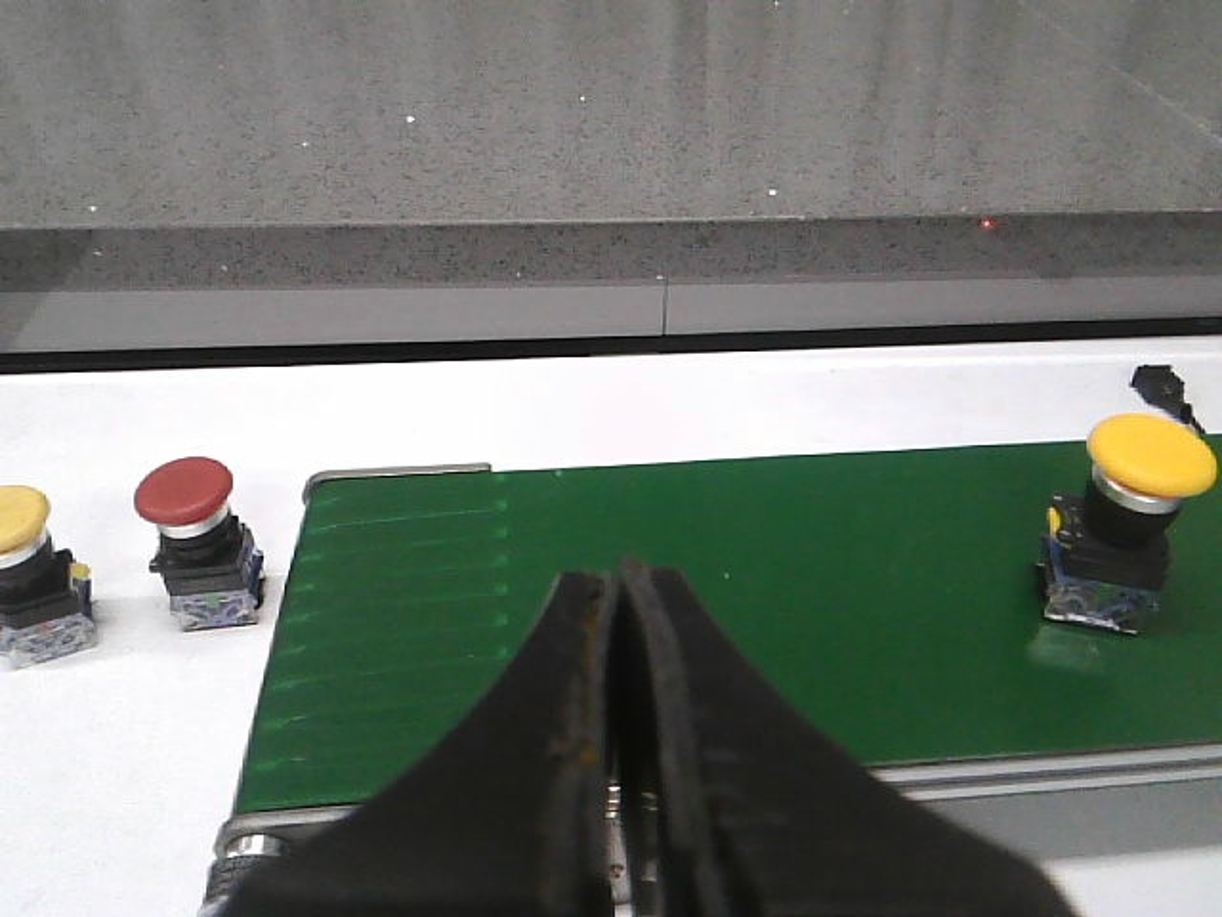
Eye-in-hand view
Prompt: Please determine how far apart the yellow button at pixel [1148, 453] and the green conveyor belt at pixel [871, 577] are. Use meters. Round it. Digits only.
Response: 0.10

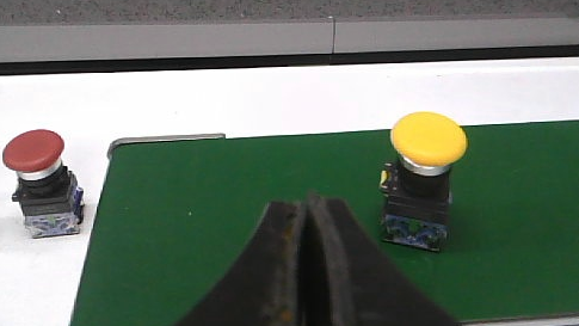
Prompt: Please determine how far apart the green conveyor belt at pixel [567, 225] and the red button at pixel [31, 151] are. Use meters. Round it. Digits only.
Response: 0.34

